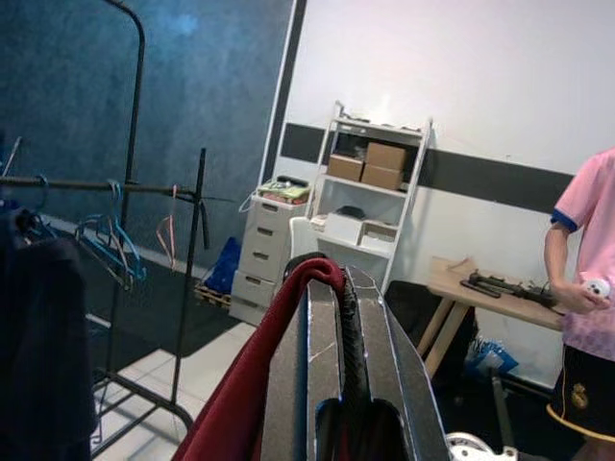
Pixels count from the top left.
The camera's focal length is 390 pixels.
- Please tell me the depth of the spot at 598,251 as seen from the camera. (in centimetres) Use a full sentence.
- The image puts the spot at 598,251 at a depth of 107.0 centimeters.
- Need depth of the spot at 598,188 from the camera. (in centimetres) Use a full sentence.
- Looking through the camera, the spot at 598,188 is about 111.9 centimeters away.
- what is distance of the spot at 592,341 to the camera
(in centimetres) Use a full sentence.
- Relative to the camera, the spot at 592,341 sits at a depth of 106.3 centimeters.
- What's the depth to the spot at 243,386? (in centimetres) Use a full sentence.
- Looking through the camera, the spot at 243,386 is about 9.5 centimeters away.
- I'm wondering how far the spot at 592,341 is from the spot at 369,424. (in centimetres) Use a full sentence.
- The segment joining the spot at 369,424 and the spot at 592,341 has a length of 129.4 centimeters.
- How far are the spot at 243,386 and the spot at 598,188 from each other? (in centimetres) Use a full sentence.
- The segment joining the spot at 243,386 and the spot at 598,188 has a length of 134.4 centimeters.
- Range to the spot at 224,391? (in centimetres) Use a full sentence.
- Seen from the camera, the spot at 224,391 lies at a depth of 9.7 centimeters.
